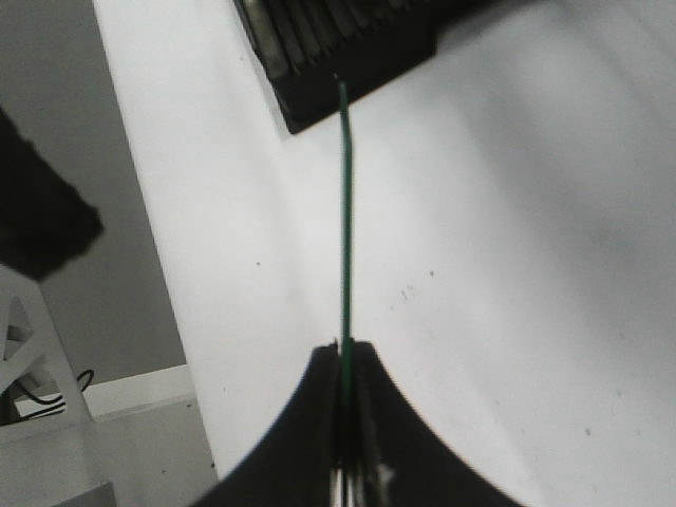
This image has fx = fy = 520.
Which has more distance from the camera: the spot at pixel 620,262 or the spot at pixel 45,362?
the spot at pixel 45,362
Please estimate how far the spot at pixel 345,487 lies from the spot at pixel 620,262. Answer in inches. Roughly is fine. Spell it out.
seven inches
Okay, the spot at pixel 606,18 versus the spot at pixel 345,487: which one's closer to the camera?
the spot at pixel 345,487
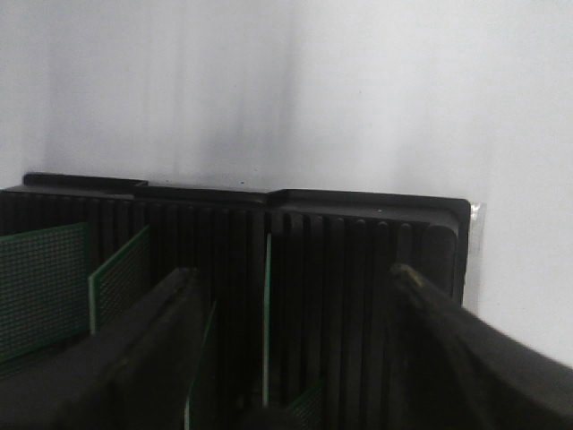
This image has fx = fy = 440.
Which has more distance from the camera: the spot at pixel 521,145 or the spot at pixel 14,382?
the spot at pixel 521,145
Please estimate how far the spot at pixel 24,102 lies from the spot at pixel 357,50. Answer in inches. Roughly is fine. Spell it out.
nine inches
Okay, the spot at pixel 501,32 versus the spot at pixel 17,133: which one's closer to the camera?
the spot at pixel 501,32
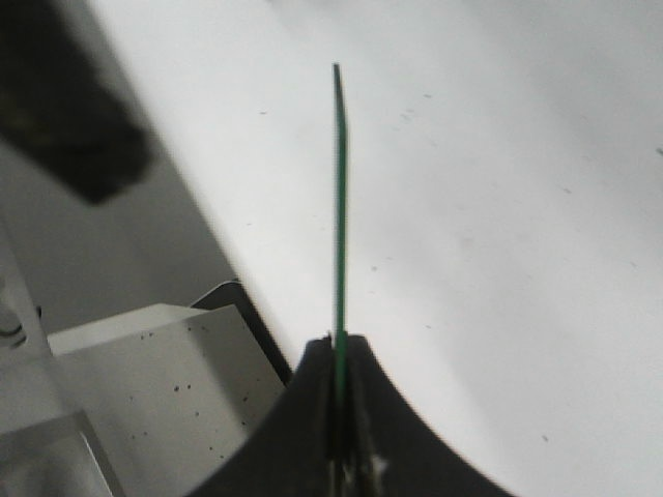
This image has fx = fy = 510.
Which has more distance from the camera: the spot at pixel 610,371 or the spot at pixel 237,54?
the spot at pixel 237,54
Please estimate how far the spot at pixel 237,54 lies from the spot at pixel 80,438. Answer in inches. Roughly is fine. Spell it out.
fifteen inches
Okay, the spot at pixel 80,438 versus the spot at pixel 290,308: which one's closer to the camera?
the spot at pixel 290,308
